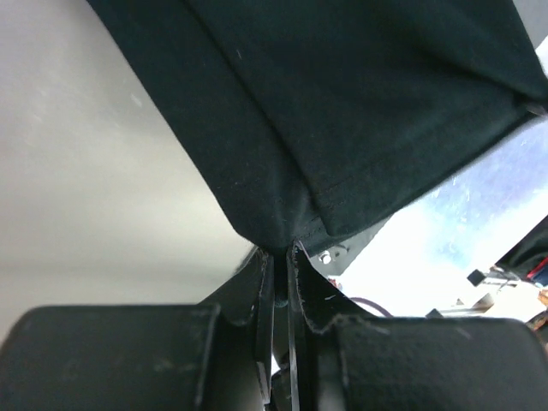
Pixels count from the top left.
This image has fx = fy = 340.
Identify the one closer to the camera: the point at (x=361, y=247) or the point at (x=209, y=377). Answer: the point at (x=209, y=377)
Is the point at (x=235, y=295) more distant from the camera than 20 centimeters? Reply YES or NO. Answer: NO
In this photo, does the point at (x=56, y=209) lie less than 30 centimeters from the point the shot was taken from? Reply YES or NO. Answer: YES
How much farther from the viewer is the point at (x=335, y=269) than the point at (x=323, y=294)? Answer: 31.1 centimeters
Report the point-to-point distance between the point at (x=361, y=247) and the point at (x=56, y=209). Answer: 31.4 centimeters
For the log: distance between the point at (x=335, y=269) and the point at (x=209, y=377)? Answer: 37.2 centimeters
From the point at (x=323, y=294), how far is the point at (x=311, y=291)? Answer: 0.3 centimeters
